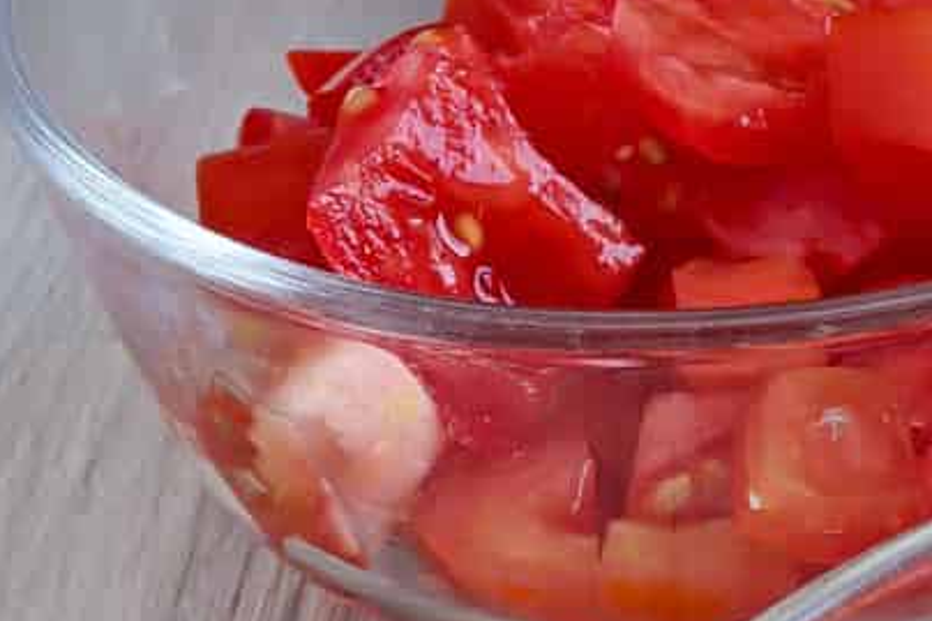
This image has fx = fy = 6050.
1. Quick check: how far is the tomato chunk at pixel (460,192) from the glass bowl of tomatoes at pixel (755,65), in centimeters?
about 3 cm
